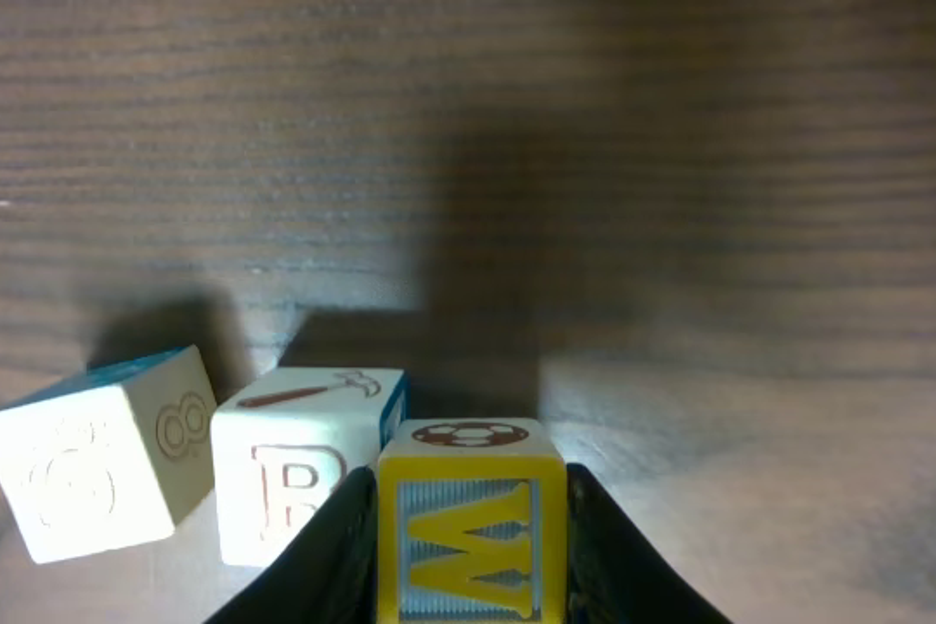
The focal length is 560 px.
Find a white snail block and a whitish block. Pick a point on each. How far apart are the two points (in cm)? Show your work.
White snail block: pixel (97, 449), depth: about 10.1 cm
Whitish block: pixel (472, 474), depth: about 8.2 cm
Offset across the image: about 6.8 cm
Depth offset = 10.1 - 8.2 = 1.9 cm
Straight-line distance = sqrt(offset across the image^2 + depth offset^2) = sqrt(6.8^2 + 1.9^2) = 7.1 cm
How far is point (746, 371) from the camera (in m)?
0.122
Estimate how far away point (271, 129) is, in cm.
11.8
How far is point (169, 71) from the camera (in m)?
0.117
